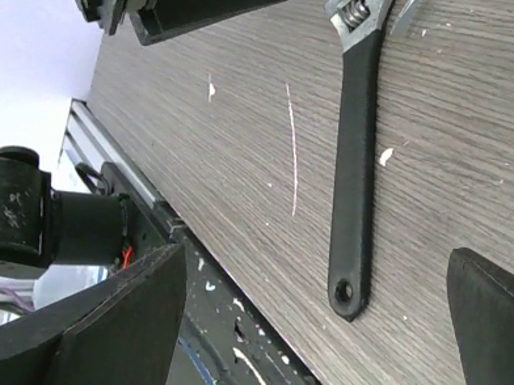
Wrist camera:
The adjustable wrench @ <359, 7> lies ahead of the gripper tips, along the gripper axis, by 0.15 metres.
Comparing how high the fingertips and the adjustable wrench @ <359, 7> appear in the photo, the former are lower.
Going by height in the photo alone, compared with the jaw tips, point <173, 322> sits lower.
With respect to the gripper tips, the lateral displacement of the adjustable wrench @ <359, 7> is 0.02 metres right.
